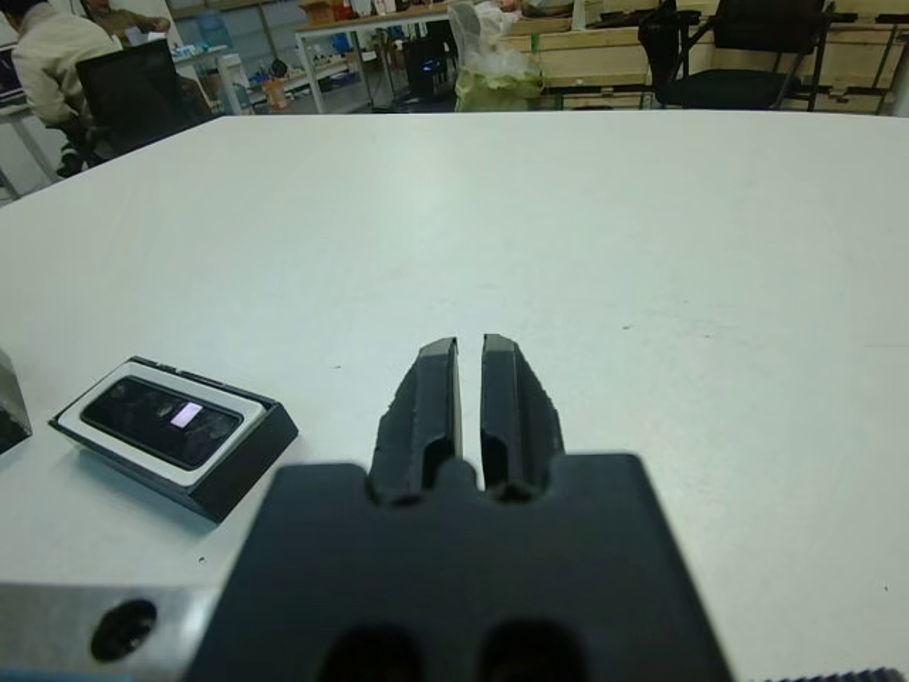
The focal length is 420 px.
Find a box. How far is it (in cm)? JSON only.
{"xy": [209, 486], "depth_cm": 16.0}
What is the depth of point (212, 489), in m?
0.161
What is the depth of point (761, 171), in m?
0.353
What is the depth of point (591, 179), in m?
0.381
